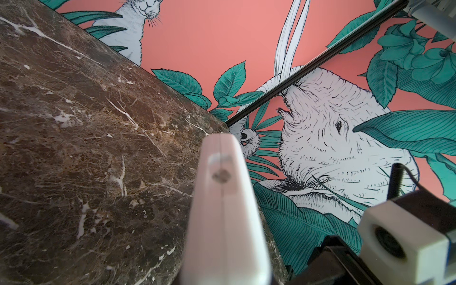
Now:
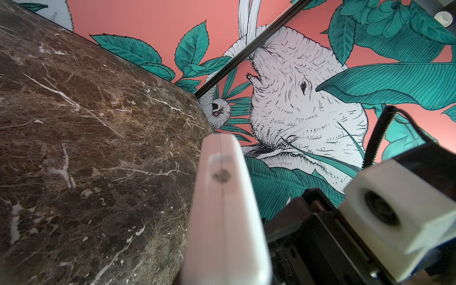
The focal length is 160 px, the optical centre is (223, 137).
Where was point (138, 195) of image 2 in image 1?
[172, 214]
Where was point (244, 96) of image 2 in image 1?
[274, 129]
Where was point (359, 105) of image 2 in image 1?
[406, 151]
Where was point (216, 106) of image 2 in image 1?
[245, 136]
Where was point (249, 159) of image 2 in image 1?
[276, 194]
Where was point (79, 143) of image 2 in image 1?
[134, 158]
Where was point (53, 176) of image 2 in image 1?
[112, 184]
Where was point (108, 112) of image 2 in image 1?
[157, 133]
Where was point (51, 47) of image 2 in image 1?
[125, 78]
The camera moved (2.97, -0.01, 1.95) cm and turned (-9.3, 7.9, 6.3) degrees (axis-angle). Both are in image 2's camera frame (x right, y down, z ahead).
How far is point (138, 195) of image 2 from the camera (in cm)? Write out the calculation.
In image 1: (172, 214)
Lens distortion: small, but non-square pixels can throw off triangulation
Depth ≈ 30.7 cm
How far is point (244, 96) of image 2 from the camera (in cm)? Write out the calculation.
In image 1: (274, 129)
Lens distortion: small
With the camera's turn undone = (274, 129) rotated by (9.3, -7.9, -6.3) degrees = (249, 99)
Parallax in x = 249 − 244 = 5 px, too small to triangulate
Depth ≈ 86.3 cm
